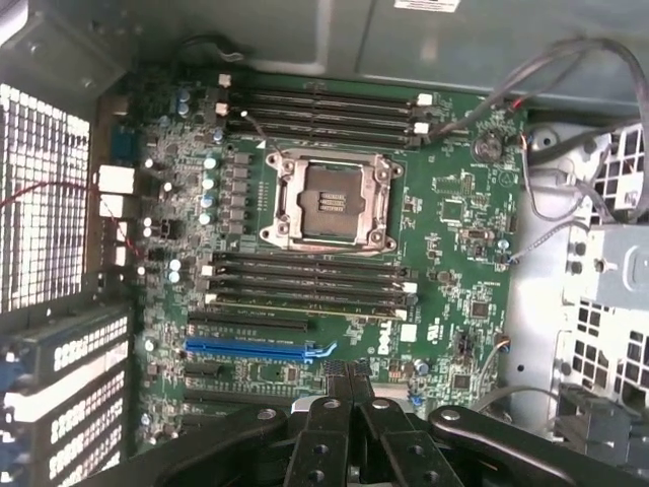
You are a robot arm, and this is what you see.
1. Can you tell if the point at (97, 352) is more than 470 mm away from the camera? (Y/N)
N.
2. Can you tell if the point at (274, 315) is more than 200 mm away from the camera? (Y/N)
Y.
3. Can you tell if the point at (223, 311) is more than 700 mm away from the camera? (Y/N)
N.
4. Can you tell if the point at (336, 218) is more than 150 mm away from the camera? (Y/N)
Y.
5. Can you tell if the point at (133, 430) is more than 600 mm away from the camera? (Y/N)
N.
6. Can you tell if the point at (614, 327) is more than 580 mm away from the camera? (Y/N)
N.
